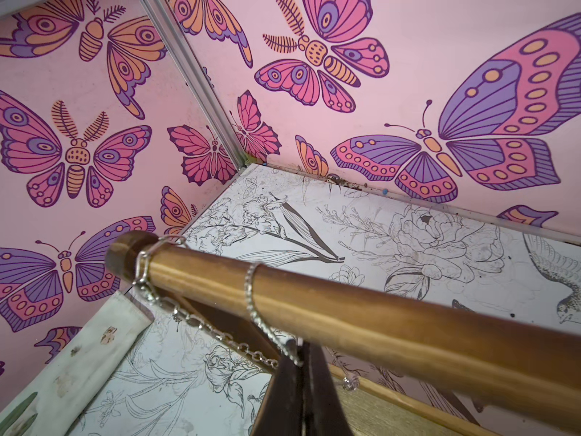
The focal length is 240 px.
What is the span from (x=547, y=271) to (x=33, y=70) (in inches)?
28.56

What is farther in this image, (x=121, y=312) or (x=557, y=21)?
(x=121, y=312)

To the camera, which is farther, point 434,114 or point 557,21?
point 434,114

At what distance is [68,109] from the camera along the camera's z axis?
0.41m

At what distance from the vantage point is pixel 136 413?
0.33 meters

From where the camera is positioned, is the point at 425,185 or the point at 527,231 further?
the point at 425,185

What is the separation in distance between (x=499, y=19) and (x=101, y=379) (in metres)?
0.62

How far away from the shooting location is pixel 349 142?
417mm

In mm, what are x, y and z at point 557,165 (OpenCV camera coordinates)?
(295, -54, 255)

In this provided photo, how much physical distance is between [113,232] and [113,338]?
0.651ft

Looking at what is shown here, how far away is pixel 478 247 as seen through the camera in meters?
0.30

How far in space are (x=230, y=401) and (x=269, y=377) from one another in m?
0.05

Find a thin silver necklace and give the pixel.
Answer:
(258,317)

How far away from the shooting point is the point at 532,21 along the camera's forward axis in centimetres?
20.0

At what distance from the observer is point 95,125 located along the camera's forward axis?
44.5 cm

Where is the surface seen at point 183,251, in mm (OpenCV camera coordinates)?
(-44, 13, 105)

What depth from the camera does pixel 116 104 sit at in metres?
0.46

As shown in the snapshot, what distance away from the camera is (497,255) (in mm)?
290

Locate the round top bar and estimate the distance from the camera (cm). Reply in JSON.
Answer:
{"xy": [392, 320], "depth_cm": 5.9}

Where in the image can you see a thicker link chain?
(143, 265)
